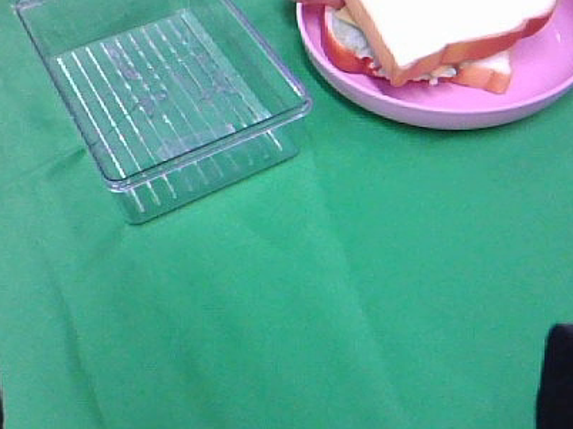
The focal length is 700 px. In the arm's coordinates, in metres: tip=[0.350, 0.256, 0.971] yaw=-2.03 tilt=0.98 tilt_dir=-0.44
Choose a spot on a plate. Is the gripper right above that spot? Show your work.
Plate: at (553, 57)
Where the gripper would land: below the picture
Gap right in the picture ≈ 0.199 m
Gap up in the picture ≈ 0.324 m
Picture right, in the arm's axes = (cos(yaw), sin(yaw)) = (cos(-2.03), sin(-2.03)) = (-0.443, -0.896)
Picture up, in the arm's axes = (-sin(yaw), cos(yaw)) = (0.896, -0.443)
Move = gap right * picture right + gap up * picture up = 0.199 * (-0.443, -0.896) + 0.324 * (0.896, -0.443) = (0.202, -0.322) m
Goal = tip + move = (0.350, 0.256) + (0.202, -0.322) = (0.552, -0.066) m
Length of the move = sqrt(0.202^2 + (-0.322)^2) = 0.380 m
Lined up (within 0.02 m)? 0.380 >= 0.02, so no
